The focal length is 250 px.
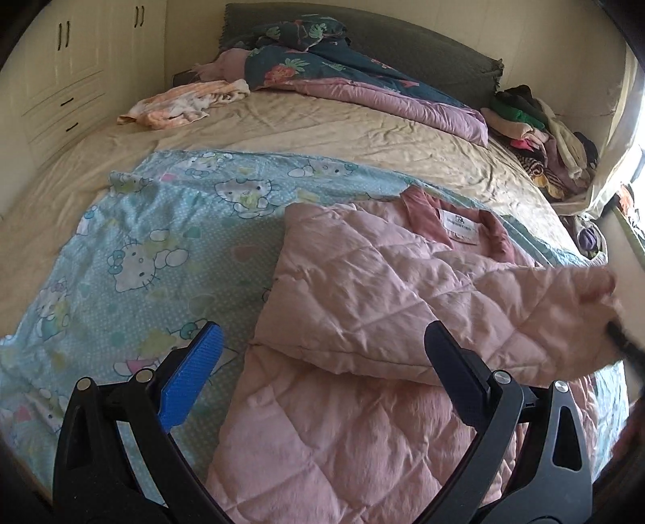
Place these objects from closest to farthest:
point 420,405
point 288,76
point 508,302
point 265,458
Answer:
point 265,458 < point 420,405 < point 508,302 < point 288,76

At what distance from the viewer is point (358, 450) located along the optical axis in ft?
0.491

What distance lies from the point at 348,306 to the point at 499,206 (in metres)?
0.611

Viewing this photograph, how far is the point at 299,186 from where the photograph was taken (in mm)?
402

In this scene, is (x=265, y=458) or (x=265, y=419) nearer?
(x=265, y=458)

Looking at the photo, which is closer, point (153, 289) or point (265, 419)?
point (265, 419)

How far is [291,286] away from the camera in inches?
8.39

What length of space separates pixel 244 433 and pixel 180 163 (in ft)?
1.590

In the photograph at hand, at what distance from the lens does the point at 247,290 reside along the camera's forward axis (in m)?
0.267

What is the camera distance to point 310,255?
0.237m

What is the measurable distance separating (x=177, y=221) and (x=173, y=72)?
245.9 centimetres

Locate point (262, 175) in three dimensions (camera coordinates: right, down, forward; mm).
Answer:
(-107, -146, 421)

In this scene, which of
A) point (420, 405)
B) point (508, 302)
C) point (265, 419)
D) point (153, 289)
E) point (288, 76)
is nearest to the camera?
point (265, 419)

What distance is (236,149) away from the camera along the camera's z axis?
19.20 inches

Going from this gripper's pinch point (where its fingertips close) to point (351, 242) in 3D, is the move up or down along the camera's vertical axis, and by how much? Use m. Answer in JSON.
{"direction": "up", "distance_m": 0.049}

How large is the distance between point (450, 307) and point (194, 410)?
0.815ft

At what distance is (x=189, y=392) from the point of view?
7.1 cm

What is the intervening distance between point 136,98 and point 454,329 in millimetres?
2607

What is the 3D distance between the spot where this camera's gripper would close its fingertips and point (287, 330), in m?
0.074

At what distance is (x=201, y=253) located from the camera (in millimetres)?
292

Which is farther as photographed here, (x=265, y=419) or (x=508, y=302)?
(x=508, y=302)

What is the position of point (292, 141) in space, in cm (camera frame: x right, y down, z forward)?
(-7.2, -27.6, 54.9)

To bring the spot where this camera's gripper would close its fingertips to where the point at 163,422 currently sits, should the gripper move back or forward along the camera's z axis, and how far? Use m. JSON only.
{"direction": "back", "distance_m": 0.079}

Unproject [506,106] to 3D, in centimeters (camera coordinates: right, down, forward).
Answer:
(129.5, -105.5, 113.9)

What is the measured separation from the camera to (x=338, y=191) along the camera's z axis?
0.407 m

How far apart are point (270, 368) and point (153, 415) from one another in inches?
5.99

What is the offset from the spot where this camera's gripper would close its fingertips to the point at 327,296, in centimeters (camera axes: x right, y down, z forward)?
(0.4, -0.2, 7.3)
